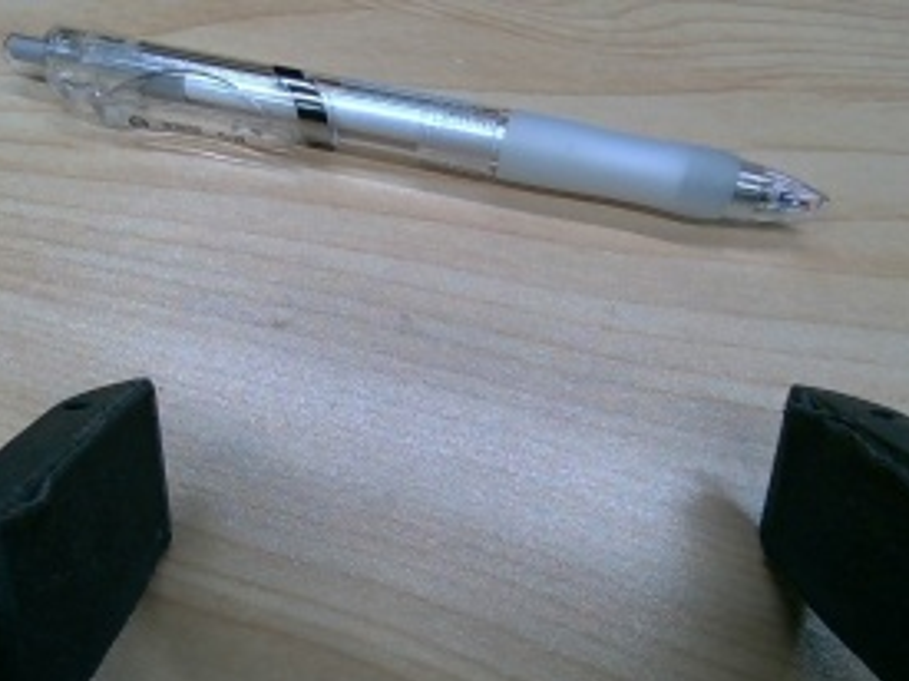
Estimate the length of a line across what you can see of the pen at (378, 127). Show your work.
Actual size ≈ 14.7 cm
Opposite edges: (14, 64), (819, 205)
Apparent size = √((819 − 14)² + (205 − 64)²) = 817 px
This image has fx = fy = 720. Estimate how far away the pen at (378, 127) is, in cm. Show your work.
Depth = focal length × actual size / apparent size = 720 × 14.7 / 817 = 13.0 cm
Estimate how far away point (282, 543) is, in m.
0.099
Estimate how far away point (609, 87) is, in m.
0.140
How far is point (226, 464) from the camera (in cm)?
10.5
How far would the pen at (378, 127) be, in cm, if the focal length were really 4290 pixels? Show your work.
Depth = focal length × actual size / apparent size = 4290 × 14.7 / 817 = 77.2 cm
